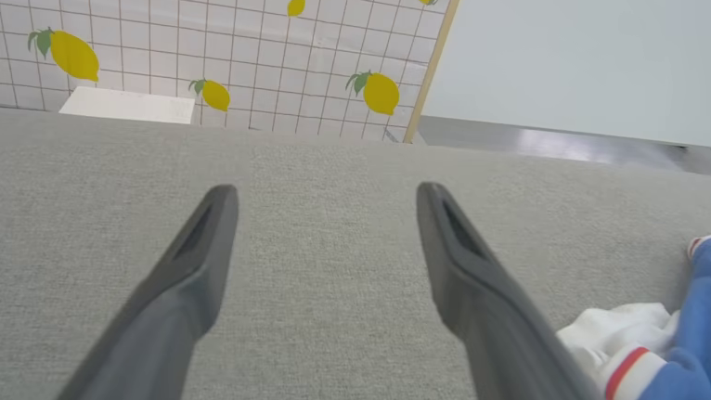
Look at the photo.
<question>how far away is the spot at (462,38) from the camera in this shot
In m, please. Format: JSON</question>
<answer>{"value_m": 1.078}</answer>
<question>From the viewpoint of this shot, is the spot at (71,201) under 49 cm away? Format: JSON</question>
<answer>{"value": true}</answer>
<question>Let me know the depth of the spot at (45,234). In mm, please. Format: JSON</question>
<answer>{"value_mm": 235}</answer>
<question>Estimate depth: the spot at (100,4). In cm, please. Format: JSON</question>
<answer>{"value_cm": 70.1}</answer>
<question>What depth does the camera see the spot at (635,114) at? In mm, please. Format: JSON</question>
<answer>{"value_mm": 1346}</answer>
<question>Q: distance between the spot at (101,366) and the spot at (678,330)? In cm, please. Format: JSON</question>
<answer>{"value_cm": 30.4}</answer>
